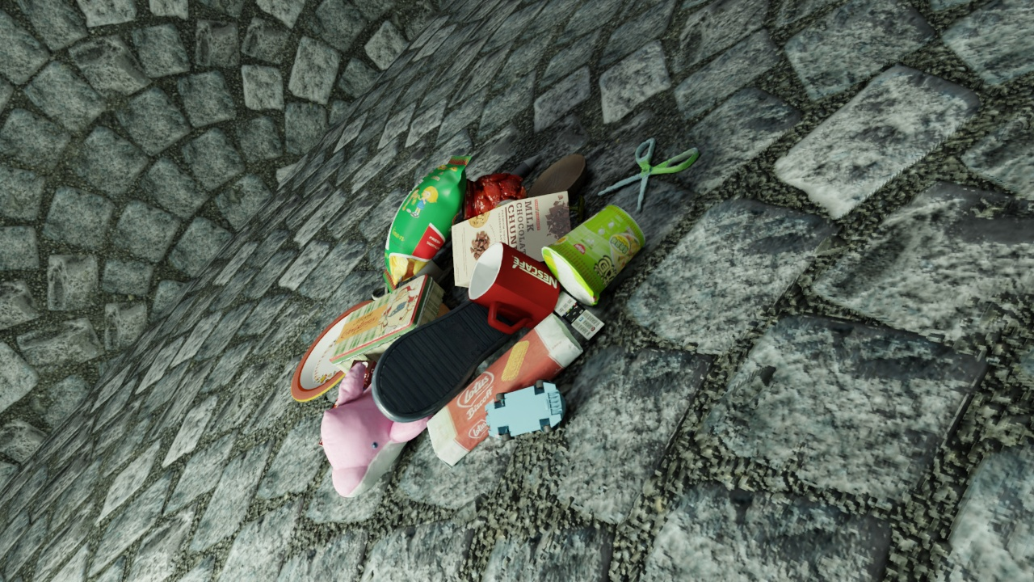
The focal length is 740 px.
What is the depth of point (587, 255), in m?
0.91
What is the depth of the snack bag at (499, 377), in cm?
93.3
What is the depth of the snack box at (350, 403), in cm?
113.7
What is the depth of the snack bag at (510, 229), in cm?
109.2
